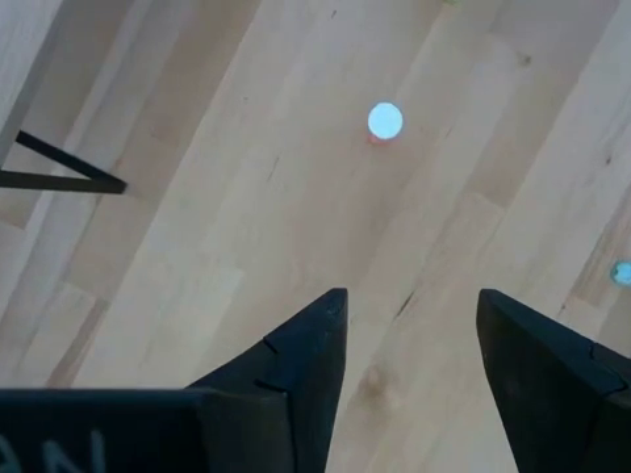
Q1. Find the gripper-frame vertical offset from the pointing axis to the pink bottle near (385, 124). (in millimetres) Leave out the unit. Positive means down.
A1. -28

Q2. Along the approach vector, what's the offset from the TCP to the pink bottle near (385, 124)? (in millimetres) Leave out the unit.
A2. 245

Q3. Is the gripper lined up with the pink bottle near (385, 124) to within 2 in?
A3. yes

